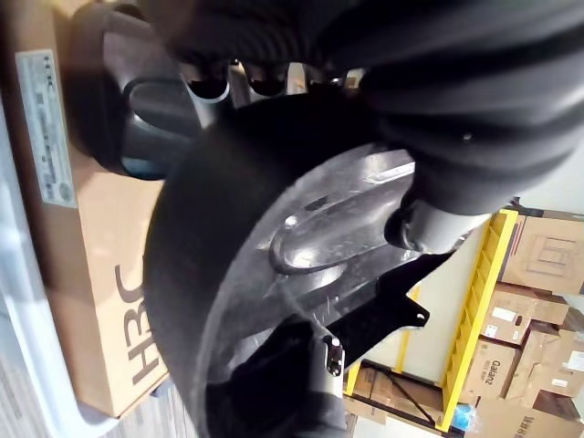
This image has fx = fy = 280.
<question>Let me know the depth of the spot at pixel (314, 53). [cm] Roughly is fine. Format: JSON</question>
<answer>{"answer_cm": 6}</answer>
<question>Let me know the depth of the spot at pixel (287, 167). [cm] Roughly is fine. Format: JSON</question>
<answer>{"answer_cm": 8}</answer>
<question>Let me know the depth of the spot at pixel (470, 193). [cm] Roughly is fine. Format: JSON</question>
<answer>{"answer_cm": 7}</answer>
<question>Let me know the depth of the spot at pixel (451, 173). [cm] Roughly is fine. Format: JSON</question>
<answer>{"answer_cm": 7}</answer>
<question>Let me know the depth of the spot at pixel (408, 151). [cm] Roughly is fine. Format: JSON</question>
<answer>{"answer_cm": 7}</answer>
